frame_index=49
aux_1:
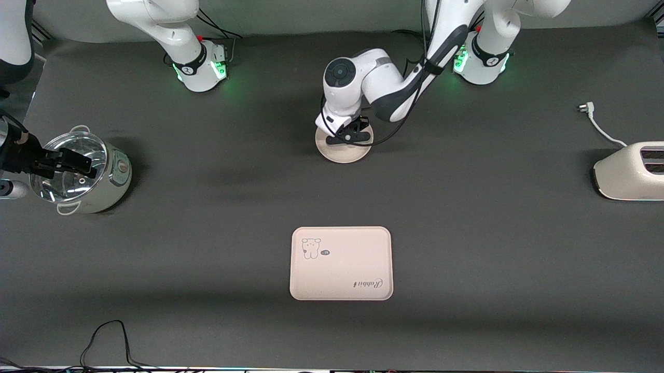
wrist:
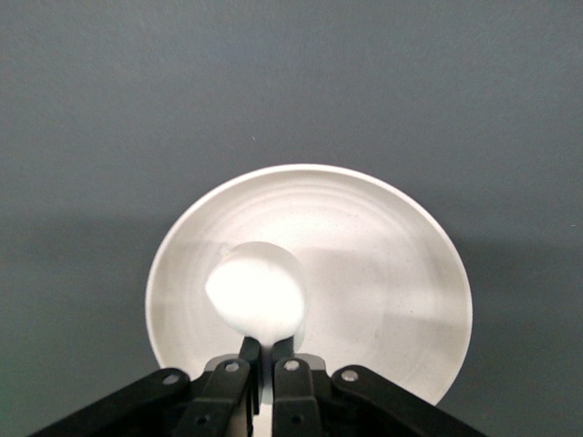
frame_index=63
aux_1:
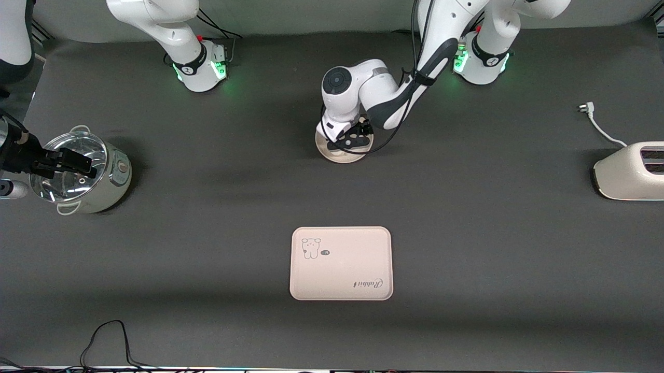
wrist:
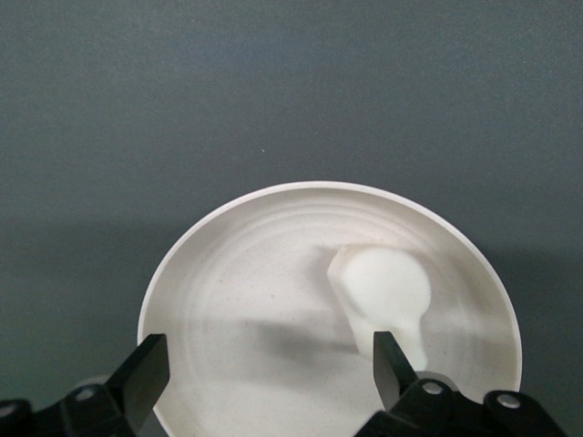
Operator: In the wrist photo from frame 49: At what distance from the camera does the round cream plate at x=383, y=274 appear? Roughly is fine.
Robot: 23 cm
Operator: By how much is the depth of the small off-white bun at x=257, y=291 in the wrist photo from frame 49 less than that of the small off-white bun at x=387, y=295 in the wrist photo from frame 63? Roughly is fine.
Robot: 5 cm
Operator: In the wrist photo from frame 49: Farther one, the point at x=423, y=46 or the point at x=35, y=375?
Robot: the point at x=35, y=375
